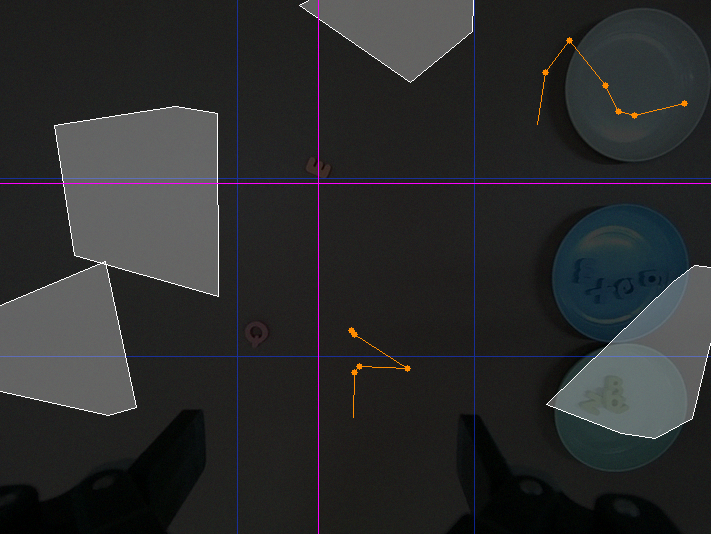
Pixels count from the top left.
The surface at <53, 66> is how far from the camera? Its depth is about 58.1 cm.
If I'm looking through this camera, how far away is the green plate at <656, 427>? Roughly 64.7 cm.
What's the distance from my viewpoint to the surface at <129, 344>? The camera is 62.7 cm from the surface at <129, 344>.
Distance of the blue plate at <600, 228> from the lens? It's 61.4 cm away.
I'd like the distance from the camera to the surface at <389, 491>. Roughly 66.1 cm.
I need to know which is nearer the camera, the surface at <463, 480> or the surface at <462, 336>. It looks like the surface at <463, 480> is nearer.
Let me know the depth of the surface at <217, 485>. I'd estimate 65.5 cm.
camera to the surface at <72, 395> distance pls Around 63.4 cm.
